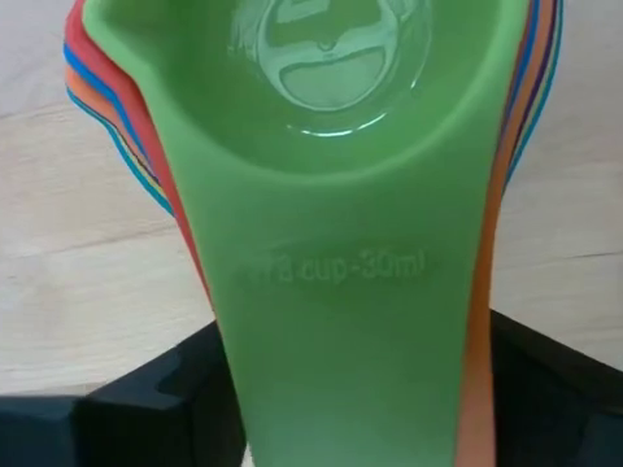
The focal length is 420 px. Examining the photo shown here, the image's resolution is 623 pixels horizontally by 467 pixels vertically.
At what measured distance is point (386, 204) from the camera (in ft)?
0.185

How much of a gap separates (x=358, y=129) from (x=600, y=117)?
0.308 ft

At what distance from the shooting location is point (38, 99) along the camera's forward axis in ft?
0.448

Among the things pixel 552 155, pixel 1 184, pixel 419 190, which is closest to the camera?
pixel 419 190

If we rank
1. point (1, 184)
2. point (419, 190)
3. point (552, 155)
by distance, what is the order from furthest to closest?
point (1, 184) > point (552, 155) > point (419, 190)

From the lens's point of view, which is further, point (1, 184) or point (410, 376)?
point (1, 184)

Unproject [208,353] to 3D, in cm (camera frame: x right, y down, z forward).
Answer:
(-1.8, 2.1, 7.2)

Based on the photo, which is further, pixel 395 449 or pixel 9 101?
pixel 9 101

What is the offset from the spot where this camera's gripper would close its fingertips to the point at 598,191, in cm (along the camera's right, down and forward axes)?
(7.2, -3.3, 1.1)

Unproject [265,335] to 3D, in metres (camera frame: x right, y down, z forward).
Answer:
(-0.007, 0.016, 0.066)

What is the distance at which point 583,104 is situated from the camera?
0.118 meters

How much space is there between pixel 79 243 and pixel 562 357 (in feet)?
0.459

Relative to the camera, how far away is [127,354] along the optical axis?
143 millimetres

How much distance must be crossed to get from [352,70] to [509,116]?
0.024 m

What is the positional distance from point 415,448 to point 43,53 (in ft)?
0.504

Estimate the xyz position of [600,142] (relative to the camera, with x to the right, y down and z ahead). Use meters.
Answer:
(0.083, -0.026, 0.119)

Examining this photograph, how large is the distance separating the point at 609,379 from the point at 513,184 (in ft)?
0.234

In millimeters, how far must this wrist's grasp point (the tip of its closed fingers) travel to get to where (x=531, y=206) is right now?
62

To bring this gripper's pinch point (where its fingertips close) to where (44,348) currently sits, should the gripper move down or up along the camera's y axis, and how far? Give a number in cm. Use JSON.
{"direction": "down", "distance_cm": 2.0}

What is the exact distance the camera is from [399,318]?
62 mm

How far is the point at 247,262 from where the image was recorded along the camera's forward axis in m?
0.061

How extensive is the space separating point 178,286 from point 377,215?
0.099 meters

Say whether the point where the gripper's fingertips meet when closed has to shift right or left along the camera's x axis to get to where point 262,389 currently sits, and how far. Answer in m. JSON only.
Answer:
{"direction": "left", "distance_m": 0.020}

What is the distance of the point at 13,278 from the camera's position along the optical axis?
14.4 cm

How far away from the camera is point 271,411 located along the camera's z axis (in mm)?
72

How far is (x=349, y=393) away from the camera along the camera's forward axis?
6.9 cm

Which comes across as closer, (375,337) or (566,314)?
(375,337)
